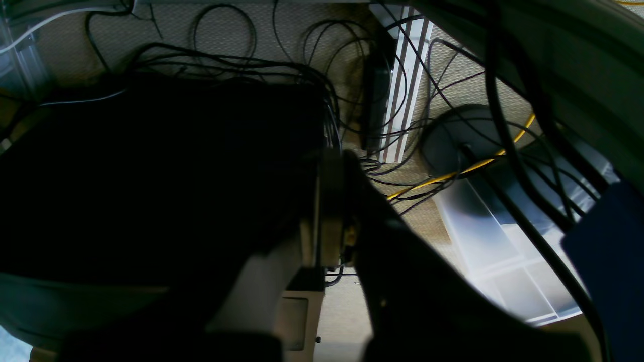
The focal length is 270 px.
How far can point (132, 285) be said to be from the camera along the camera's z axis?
242mm

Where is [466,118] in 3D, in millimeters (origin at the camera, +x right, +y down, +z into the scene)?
(337, -158, 660)

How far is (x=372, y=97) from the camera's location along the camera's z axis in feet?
1.951

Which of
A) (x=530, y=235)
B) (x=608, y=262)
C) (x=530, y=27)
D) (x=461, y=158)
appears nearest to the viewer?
(x=608, y=262)

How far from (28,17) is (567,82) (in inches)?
32.18

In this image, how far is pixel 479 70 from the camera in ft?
1.987

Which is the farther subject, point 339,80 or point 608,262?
point 339,80

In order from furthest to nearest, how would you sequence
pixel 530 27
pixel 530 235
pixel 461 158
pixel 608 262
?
pixel 461 158 → pixel 530 235 → pixel 530 27 → pixel 608 262

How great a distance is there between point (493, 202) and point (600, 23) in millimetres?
658

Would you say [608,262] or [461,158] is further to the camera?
[461,158]

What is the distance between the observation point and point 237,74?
601 mm

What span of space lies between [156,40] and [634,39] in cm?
69.7

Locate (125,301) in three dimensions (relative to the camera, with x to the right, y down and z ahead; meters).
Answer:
(-0.187, 0.109, 0.250)

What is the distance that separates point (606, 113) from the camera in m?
0.135

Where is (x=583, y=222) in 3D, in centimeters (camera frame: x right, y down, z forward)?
(12.5, 1.9, 13.2)

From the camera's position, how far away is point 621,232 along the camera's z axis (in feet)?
0.379

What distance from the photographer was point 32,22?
528 millimetres

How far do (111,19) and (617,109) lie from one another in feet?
2.474

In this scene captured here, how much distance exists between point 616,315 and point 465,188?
0.760 m

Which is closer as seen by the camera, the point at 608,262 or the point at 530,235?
the point at 608,262

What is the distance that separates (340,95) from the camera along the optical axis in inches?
25.01

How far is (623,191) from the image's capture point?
12.1cm

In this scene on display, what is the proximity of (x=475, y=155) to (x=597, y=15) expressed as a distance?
24.29 inches
